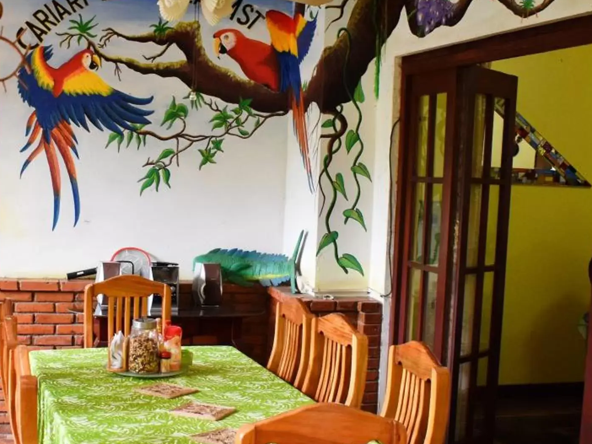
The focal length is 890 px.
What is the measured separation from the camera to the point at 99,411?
280 cm

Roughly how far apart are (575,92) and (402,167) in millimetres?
1837

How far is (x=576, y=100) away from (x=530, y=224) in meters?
0.85

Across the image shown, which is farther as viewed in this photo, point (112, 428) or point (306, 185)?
point (306, 185)

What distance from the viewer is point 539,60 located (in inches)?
232

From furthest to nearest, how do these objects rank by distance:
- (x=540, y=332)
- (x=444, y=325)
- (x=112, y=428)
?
1. (x=540, y=332)
2. (x=444, y=325)
3. (x=112, y=428)

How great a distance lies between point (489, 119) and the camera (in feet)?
14.8

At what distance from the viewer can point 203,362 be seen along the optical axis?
12.1 ft

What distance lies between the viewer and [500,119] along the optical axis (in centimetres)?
459

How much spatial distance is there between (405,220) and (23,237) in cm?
205

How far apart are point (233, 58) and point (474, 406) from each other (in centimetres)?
229

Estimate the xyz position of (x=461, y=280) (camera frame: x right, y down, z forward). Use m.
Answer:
(0.80, 0.29, 4.41)

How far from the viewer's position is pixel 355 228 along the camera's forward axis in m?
4.96

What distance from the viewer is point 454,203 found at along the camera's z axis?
4.41 meters

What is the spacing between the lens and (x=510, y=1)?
3799mm

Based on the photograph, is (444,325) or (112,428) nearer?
(112,428)

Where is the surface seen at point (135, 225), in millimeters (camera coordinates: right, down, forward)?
(-902, 19, 4986)

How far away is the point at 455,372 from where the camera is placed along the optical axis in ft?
14.6

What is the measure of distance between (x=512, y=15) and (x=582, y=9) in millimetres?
458

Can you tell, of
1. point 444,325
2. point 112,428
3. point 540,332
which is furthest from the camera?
point 540,332

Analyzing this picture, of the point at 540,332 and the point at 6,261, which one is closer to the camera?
the point at 6,261

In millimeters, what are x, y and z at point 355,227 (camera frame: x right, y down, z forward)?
(322, 30, 4960)

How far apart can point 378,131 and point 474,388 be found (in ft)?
4.76
